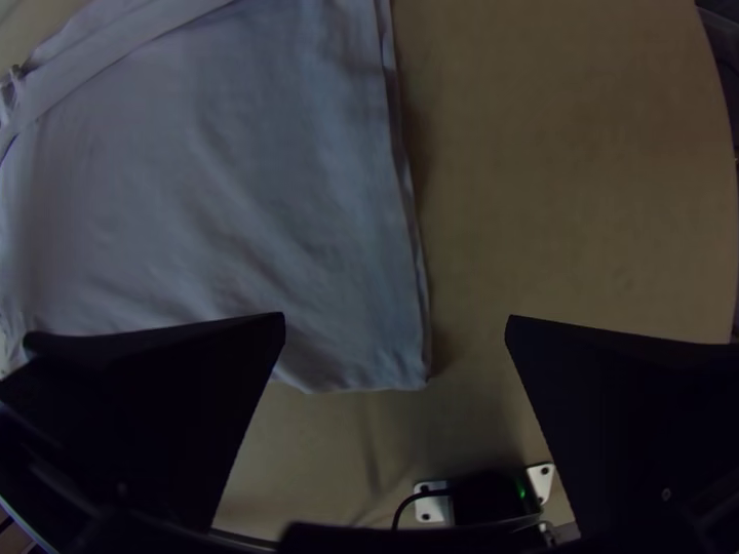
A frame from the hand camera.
Farther one, the spot at pixel (441,422) or the spot at pixel (394,148)? spot at pixel (441,422)
So how far away from us is the spot at pixel (434,368) in this picture? Measure in millimeters. 229
Quick one: the spot at pixel (564,133) or the spot at pixel (431,405), which is farther out from the camera? spot at pixel (431,405)
